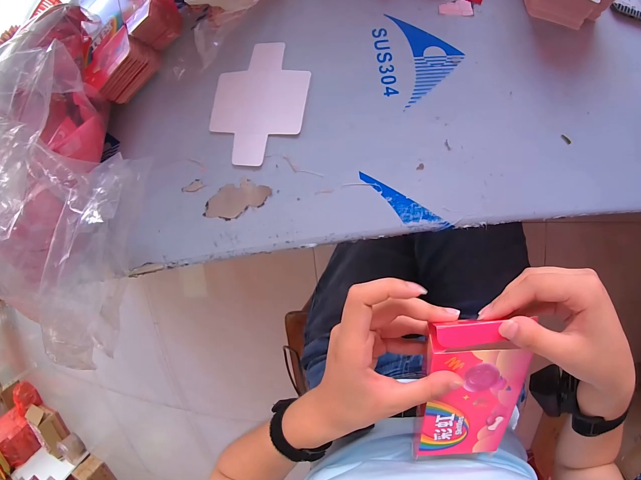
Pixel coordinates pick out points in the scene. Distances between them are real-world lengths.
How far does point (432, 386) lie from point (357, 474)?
112mm

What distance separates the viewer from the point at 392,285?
0.171 metres

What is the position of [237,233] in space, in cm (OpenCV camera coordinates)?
(-8.1, -0.7, 29.3)

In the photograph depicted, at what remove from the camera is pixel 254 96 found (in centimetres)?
26.6

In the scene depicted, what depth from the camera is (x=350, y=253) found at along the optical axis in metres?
0.428

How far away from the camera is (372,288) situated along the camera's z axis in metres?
0.172

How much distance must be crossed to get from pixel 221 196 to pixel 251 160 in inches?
1.85

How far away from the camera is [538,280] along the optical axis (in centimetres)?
14.6

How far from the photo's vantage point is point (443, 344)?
16.9cm

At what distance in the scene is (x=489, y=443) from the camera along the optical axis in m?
0.184

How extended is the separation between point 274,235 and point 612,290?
52.08 inches

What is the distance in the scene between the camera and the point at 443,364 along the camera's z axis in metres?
0.172

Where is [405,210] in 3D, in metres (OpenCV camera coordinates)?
(0.074, -0.026, 0.260)

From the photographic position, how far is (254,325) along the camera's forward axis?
1.021 m

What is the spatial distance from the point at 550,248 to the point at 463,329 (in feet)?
3.180

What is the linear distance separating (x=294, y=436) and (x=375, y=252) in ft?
0.831

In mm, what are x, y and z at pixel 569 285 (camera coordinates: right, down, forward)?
(142, 24, 133)

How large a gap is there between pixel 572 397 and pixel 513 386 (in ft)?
0.304
